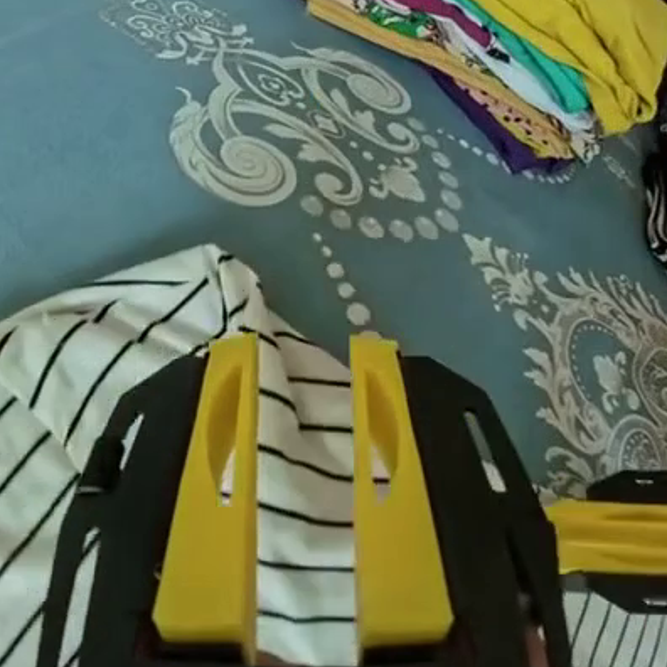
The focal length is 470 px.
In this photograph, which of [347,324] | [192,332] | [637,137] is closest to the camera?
[192,332]

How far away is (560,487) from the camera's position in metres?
0.46

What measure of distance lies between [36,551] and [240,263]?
0.27 meters

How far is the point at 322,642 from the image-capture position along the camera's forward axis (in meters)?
0.30

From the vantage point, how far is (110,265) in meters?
0.37

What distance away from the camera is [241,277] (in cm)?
38.2

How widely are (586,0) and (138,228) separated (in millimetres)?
586

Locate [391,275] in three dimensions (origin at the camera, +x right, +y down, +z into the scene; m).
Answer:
(0.060, -0.060, 0.485)

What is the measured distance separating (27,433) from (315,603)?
24.6 cm

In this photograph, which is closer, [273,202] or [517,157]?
[273,202]

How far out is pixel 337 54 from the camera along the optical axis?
634 millimetres

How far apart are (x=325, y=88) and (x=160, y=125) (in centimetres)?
23.9

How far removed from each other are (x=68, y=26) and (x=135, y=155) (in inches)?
10.03

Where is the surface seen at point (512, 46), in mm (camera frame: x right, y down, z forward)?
(235, -373, 531)

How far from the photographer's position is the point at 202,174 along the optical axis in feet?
1.47

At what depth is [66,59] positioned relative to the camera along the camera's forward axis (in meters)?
0.45

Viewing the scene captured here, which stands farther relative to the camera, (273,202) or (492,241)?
(492,241)

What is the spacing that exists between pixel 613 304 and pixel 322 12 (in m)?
0.62

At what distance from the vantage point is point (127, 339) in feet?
1.10

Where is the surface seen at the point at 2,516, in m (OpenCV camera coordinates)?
(-0.227, 0.123, 0.260)

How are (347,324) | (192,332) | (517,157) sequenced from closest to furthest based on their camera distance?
(192,332)
(347,324)
(517,157)

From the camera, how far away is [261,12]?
2.024ft

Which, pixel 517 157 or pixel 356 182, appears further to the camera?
pixel 517 157
